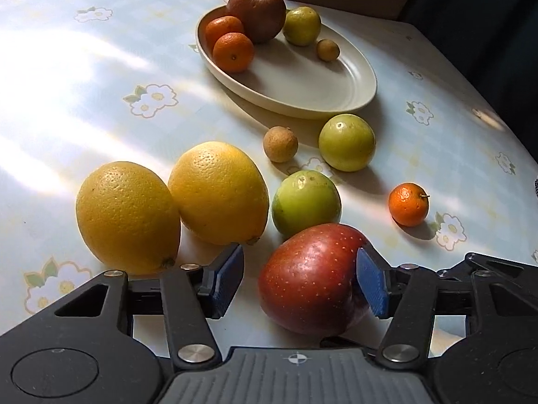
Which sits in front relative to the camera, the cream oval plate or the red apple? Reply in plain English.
The red apple is nearer the lens.

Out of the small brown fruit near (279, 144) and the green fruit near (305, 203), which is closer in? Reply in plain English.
The green fruit is nearer.

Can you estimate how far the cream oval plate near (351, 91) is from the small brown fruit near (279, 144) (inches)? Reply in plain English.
About 5.8 in apart.

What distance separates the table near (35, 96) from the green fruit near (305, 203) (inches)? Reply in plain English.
Looks like 9.2 in.

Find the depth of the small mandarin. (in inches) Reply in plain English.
About 10.3 in.

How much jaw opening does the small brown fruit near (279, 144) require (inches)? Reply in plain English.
Maybe 1.0 in.

